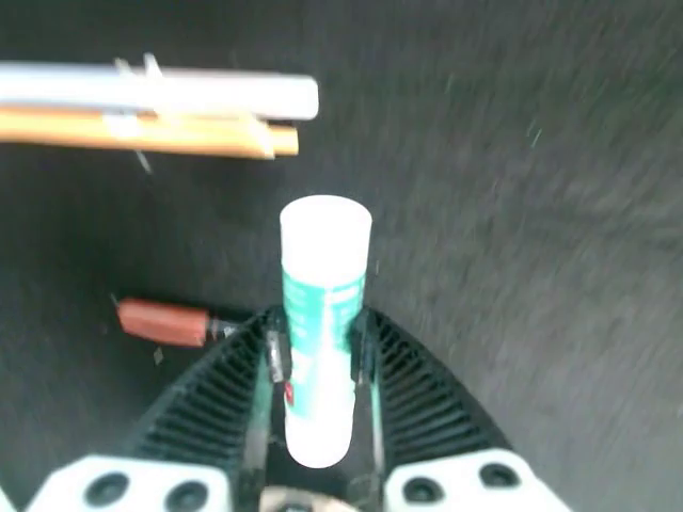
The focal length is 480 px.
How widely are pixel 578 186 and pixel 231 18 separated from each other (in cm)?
17.1

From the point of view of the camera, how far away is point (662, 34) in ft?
0.662

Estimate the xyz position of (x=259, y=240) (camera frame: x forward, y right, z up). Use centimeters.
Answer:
(23.4, -3.8, 0.3)

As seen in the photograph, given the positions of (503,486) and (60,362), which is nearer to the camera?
(503,486)

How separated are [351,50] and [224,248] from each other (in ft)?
0.354

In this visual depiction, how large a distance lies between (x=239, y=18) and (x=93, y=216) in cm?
11.5

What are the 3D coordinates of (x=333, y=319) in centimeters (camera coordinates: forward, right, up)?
(12.3, -0.1, -1.8)

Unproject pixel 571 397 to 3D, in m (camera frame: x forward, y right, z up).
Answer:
(0.254, 0.122, -0.079)

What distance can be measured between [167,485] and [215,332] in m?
0.175

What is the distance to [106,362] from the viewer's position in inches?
10.09

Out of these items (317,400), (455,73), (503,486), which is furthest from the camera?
(455,73)

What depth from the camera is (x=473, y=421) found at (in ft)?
0.297

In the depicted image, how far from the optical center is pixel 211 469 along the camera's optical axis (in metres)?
0.080

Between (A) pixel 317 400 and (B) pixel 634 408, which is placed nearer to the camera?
(A) pixel 317 400

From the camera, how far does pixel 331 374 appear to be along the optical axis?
5.22 inches

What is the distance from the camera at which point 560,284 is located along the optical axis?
236 mm

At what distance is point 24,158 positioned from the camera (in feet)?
0.743

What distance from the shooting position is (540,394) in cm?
25.4

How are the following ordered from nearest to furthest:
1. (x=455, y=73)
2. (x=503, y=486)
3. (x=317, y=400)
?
(x=503, y=486) → (x=317, y=400) → (x=455, y=73)

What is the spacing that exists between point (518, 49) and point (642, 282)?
12.6cm

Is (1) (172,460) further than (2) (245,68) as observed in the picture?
No

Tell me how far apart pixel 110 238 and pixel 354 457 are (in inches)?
6.87

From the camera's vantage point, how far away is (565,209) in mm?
225
